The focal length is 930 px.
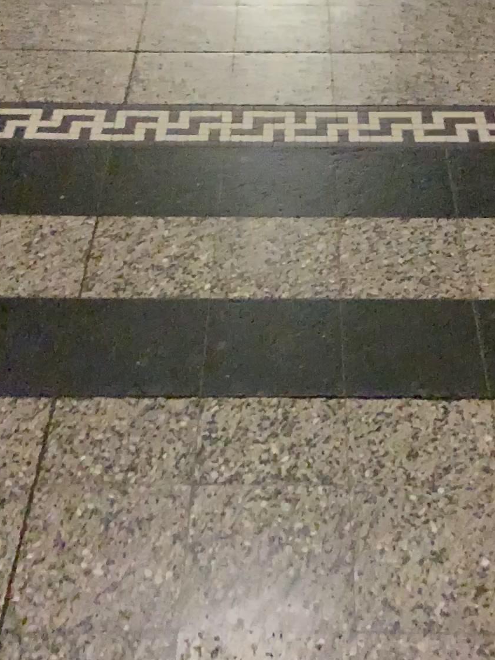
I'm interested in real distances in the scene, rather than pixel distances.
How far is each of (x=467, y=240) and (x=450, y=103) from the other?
41 centimetres

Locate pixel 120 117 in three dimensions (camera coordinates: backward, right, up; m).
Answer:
(-1.80, -0.24, 0.40)

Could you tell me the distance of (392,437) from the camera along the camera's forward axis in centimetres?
123

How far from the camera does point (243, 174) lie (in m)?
1.66

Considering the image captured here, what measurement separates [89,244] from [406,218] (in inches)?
20.7

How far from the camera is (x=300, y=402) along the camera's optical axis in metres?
1.28

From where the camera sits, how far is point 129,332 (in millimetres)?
1386

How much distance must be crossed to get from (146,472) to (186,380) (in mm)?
160

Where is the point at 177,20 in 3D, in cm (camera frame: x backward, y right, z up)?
(-208, -15, 68)

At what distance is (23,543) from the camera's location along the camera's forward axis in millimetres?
1138

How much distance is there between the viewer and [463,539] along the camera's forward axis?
112 centimetres

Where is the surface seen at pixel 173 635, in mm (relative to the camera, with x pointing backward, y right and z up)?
(-1044, -83, -344)

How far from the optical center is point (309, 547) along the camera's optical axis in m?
1.12

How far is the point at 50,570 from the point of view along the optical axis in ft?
3.64

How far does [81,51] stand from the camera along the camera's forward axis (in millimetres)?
1982

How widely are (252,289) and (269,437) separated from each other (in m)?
0.30
